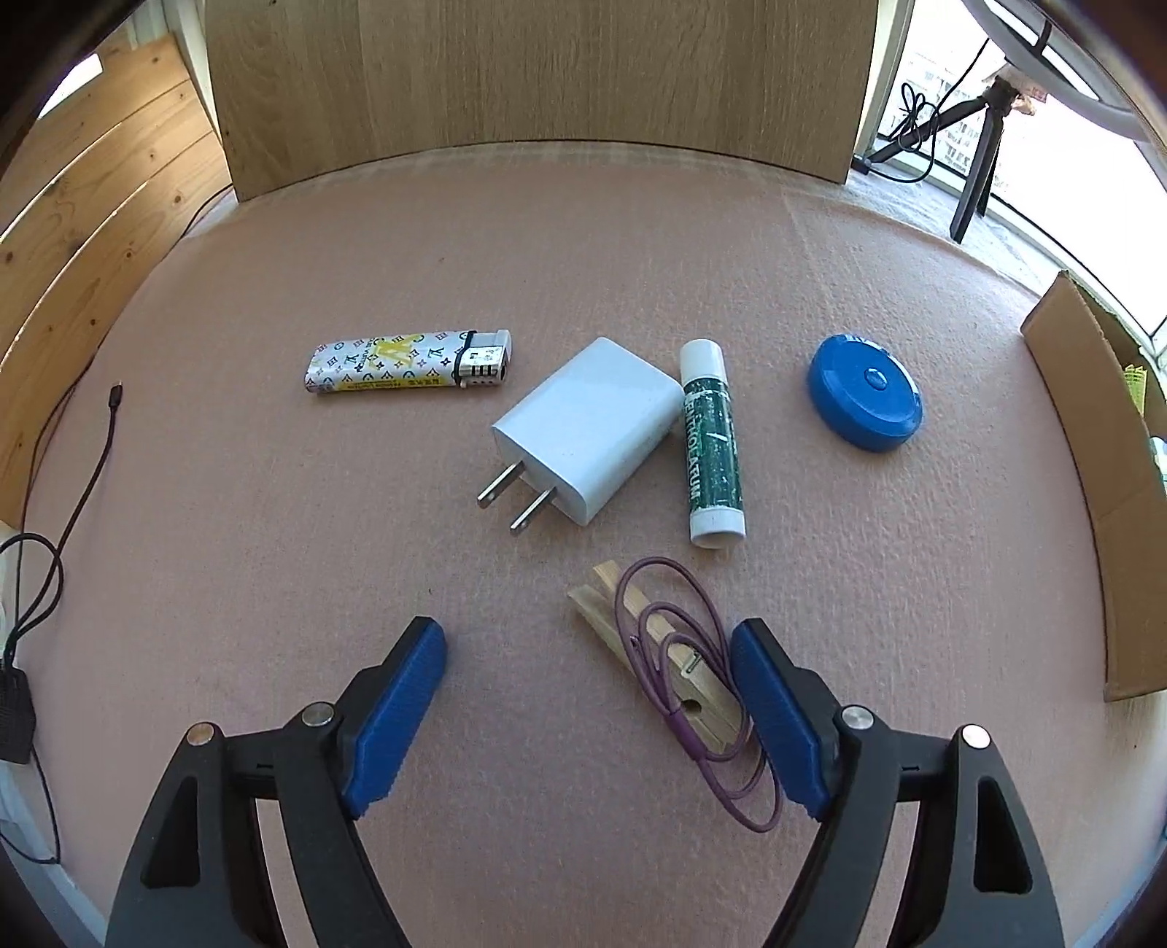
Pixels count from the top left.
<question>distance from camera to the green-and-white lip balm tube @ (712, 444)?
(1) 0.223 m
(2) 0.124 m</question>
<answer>(2)</answer>
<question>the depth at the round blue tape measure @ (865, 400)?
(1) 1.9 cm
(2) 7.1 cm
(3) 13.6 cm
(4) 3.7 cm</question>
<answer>(3)</answer>
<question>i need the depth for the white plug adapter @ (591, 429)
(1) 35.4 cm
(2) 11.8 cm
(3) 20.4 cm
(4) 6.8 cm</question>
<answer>(2)</answer>
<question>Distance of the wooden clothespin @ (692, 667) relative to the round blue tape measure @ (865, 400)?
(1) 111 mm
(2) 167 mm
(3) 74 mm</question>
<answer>(1)</answer>
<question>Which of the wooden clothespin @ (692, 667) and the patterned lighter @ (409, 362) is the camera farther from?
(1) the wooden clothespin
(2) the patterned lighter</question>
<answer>(2)</answer>
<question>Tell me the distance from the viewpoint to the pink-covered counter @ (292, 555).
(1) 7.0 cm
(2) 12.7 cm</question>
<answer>(2)</answer>
